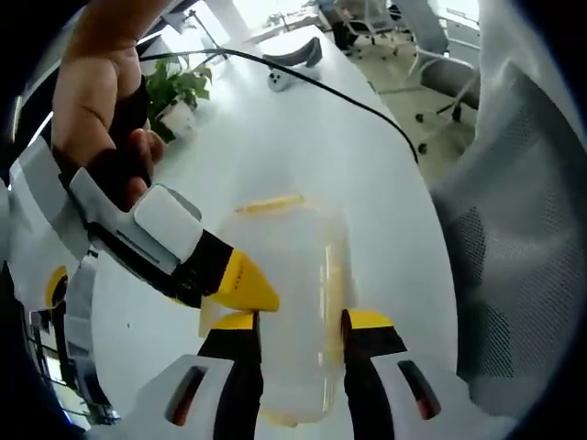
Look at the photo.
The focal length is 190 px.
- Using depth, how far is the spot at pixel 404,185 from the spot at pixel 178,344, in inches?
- approx. 15.3 inches
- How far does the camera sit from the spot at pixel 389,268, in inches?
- approx. 6.8 inches
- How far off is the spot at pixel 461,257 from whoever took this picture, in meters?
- approx. 0.155 meters
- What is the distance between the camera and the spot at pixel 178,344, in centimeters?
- approx. 21.4 centimeters
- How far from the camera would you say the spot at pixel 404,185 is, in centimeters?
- approx. 20.1 centimeters
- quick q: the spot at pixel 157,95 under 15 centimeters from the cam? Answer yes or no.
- no
